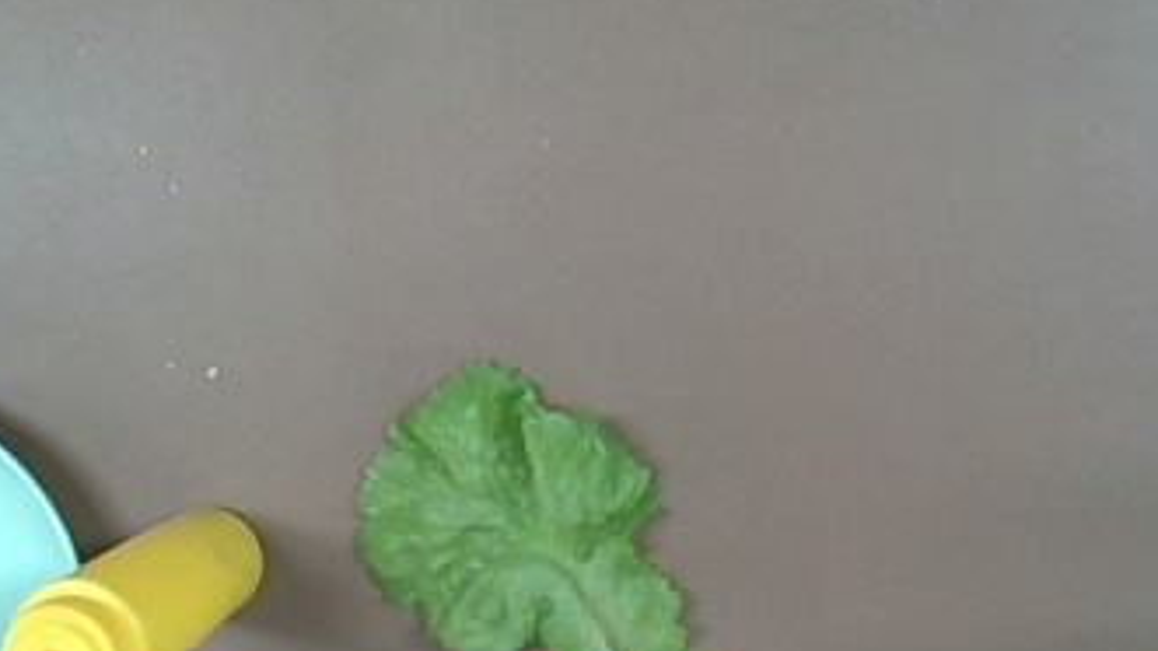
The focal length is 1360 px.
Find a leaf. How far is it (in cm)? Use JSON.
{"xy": [502, 502], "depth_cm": 55.7}
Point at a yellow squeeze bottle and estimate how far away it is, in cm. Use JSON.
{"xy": [92, 642], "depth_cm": 42.9}
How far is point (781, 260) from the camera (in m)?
0.549
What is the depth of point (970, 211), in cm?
54.2
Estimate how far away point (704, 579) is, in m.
0.569
